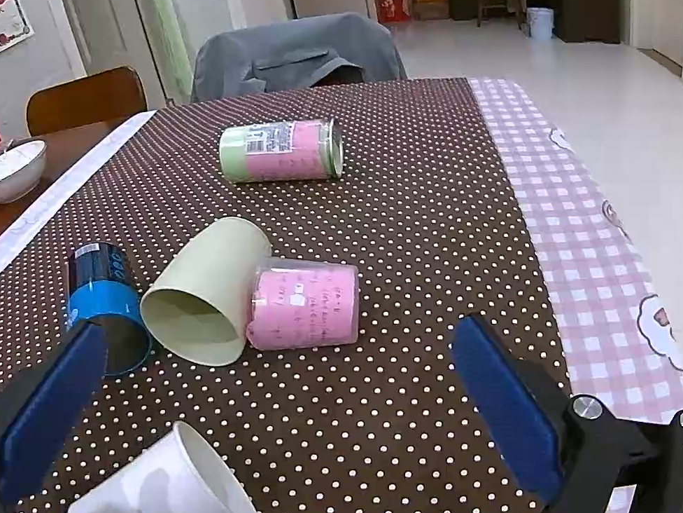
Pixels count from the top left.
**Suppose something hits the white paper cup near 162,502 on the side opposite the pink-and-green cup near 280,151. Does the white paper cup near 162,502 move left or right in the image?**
right

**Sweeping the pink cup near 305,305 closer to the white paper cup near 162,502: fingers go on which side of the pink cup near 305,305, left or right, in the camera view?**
right

